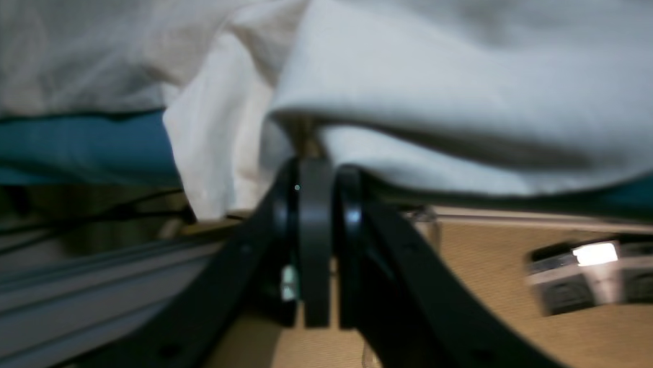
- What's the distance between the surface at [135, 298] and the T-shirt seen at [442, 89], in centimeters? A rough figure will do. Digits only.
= 31
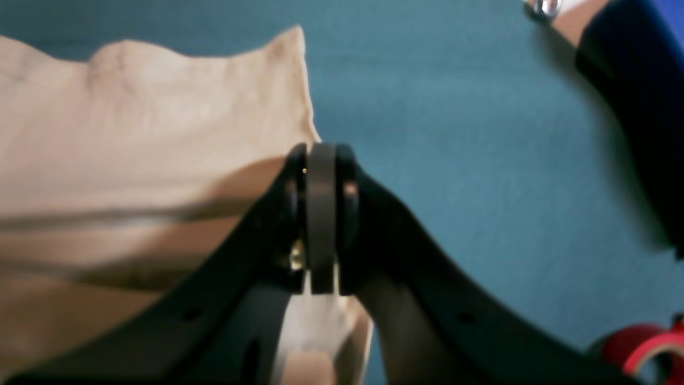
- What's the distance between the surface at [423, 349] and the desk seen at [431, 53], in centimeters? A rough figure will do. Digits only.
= 14
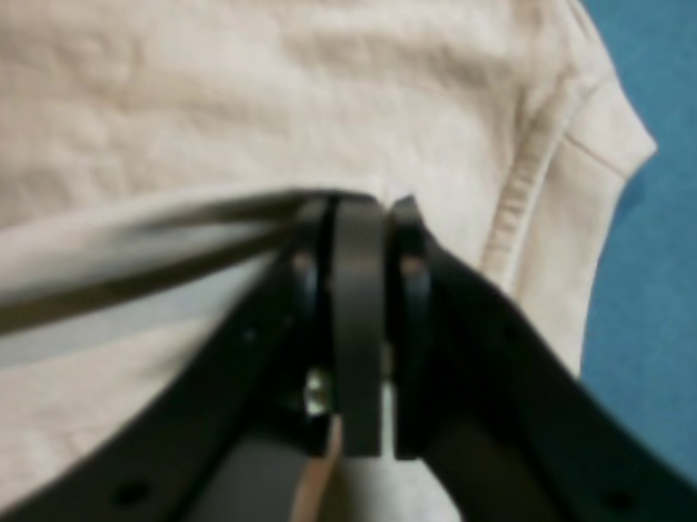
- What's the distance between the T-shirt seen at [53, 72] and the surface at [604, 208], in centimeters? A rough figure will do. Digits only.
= 16
